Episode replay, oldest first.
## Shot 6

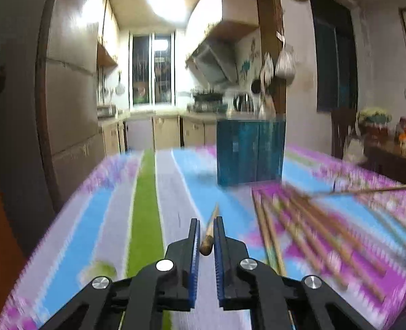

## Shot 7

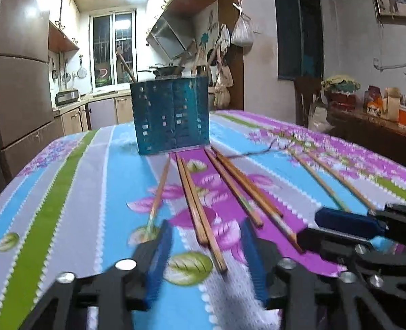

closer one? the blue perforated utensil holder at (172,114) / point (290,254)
Point (290,254)

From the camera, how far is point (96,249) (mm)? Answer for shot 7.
160 mm

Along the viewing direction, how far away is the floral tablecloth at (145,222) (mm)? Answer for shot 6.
305 mm

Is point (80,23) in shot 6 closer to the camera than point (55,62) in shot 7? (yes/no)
Yes

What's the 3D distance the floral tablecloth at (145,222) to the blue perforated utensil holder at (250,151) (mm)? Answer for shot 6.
224 mm

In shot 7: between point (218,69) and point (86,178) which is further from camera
Point (218,69)

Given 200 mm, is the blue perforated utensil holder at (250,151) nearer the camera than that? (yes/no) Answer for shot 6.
No

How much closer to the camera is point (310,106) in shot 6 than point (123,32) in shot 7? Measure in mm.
1273 mm

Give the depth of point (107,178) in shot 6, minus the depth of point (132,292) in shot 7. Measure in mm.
442 mm

